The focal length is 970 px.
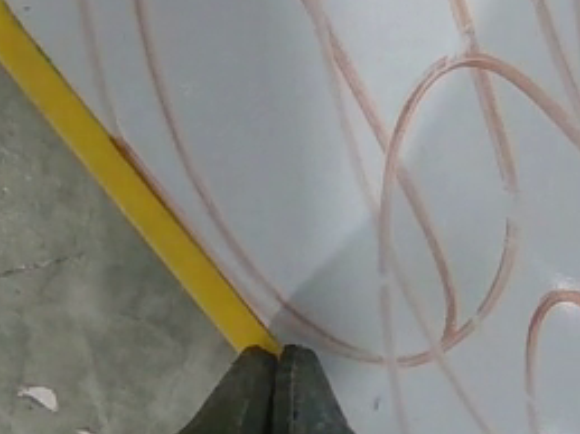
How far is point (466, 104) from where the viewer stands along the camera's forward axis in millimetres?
139

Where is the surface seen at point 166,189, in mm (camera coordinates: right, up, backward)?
(-19, 4, -148)

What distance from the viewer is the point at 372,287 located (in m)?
0.149

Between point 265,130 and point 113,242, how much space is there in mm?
31

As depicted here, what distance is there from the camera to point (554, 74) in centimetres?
13.6

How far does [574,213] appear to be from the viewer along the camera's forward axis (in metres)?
0.142

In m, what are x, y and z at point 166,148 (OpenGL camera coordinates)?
(-0.018, 0.010, -0.146)

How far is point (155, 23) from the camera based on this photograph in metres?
0.140

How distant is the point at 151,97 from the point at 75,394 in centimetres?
5.4

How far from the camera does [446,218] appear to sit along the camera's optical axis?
144 millimetres

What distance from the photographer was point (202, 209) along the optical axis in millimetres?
148

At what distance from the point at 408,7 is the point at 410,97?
0.013 meters

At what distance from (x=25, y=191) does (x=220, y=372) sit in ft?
0.139

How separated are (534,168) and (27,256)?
0.080 metres

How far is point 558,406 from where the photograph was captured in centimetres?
15.1

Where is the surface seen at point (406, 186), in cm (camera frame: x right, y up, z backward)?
(1.7, 0.4, -14.3)

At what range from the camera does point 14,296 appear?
15.8 centimetres

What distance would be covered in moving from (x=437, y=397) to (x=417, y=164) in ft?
0.125
